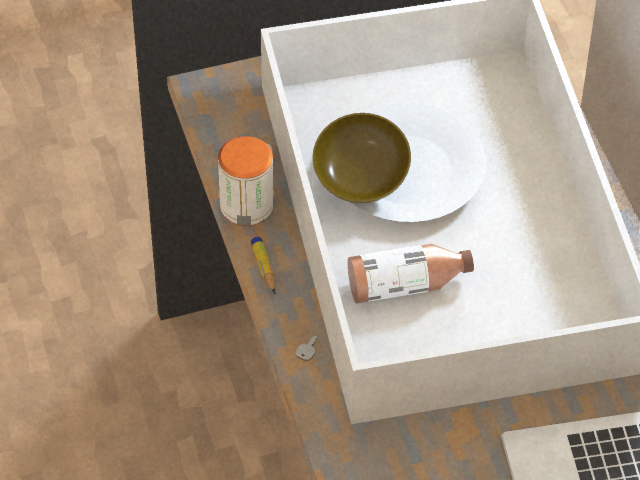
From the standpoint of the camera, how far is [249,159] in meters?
3.00

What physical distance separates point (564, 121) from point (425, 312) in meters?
0.36

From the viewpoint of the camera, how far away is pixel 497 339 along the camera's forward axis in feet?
9.69

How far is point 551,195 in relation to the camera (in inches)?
122.37

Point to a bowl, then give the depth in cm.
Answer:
(361, 157), 310.4 cm

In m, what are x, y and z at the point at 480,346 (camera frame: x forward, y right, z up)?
(2.803, 0.202, -0.134)

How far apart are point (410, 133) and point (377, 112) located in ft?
0.18

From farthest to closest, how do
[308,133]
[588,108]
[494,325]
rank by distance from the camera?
[588,108] → [308,133] → [494,325]

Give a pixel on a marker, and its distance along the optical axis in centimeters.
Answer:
(263, 262), 301.5 centimeters

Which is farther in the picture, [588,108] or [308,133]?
[588,108]

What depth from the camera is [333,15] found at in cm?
348.4

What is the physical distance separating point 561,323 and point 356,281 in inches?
11.06

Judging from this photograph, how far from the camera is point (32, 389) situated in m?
3.86

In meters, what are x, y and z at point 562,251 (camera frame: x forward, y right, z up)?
(3.047, 0.332, -0.016)

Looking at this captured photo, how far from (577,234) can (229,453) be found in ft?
3.13

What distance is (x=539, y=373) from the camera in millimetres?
2872

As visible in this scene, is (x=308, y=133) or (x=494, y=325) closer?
(x=494, y=325)

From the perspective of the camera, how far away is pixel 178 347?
12.860ft

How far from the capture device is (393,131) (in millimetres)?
3090
